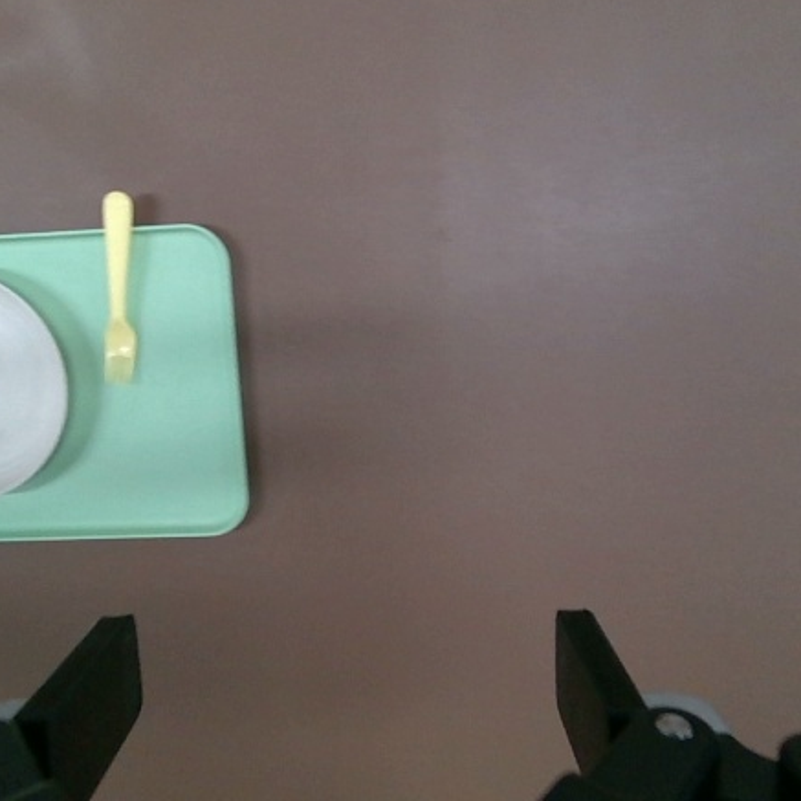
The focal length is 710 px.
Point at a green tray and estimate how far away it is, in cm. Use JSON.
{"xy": [147, 462], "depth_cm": 61.1}
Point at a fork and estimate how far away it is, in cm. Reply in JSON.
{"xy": [116, 206], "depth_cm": 56.1}
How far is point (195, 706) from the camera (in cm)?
64.2
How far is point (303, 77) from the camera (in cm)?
56.2
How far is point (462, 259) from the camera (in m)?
0.575
